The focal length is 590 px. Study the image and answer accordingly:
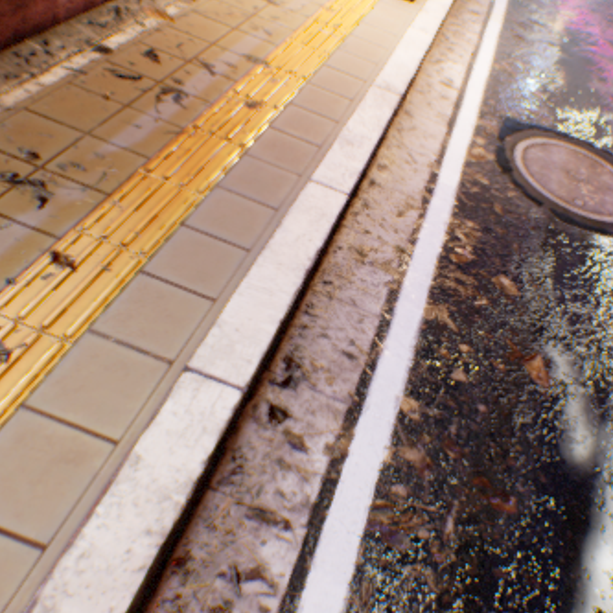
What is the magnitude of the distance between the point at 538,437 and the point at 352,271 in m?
1.19

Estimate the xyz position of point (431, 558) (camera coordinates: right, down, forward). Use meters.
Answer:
(0.46, 0.90, 2.10)

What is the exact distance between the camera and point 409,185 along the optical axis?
368 cm

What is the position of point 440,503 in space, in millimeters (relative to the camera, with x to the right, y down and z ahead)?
(528, 754, 2255)

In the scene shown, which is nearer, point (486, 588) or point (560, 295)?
point (486, 588)

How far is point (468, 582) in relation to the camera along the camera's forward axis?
207 cm

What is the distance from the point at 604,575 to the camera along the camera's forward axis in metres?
2.18

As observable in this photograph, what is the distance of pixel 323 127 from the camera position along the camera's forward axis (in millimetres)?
3533

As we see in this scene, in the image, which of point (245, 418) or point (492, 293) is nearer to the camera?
point (245, 418)

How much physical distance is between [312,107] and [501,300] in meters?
1.69

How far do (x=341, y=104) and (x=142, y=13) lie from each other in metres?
1.46

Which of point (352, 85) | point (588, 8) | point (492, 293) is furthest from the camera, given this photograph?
point (588, 8)

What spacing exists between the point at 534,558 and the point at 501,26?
5996 mm

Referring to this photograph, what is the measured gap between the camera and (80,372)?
2.10 metres

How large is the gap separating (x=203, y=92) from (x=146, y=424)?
2210 mm

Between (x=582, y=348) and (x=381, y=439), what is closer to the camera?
(x=381, y=439)

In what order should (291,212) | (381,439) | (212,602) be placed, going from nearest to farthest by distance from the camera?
(212,602) → (381,439) → (291,212)

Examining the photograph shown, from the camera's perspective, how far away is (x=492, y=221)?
3.63m

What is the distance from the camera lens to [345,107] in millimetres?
3767

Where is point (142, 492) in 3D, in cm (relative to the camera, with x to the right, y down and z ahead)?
(-48, 55, 187)

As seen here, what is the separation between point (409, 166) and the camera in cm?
383

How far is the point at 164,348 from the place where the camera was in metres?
2.23

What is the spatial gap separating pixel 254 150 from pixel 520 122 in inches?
105
